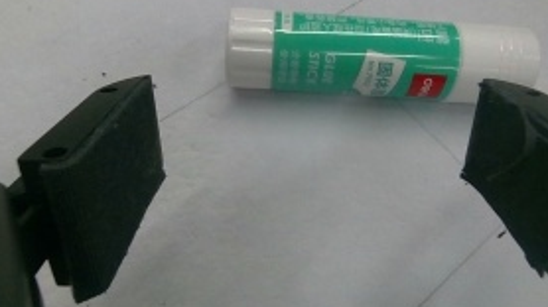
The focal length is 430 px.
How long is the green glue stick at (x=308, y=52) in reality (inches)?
3.7
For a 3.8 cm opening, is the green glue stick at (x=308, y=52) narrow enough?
Yes.
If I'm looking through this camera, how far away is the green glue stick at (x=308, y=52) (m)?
0.127
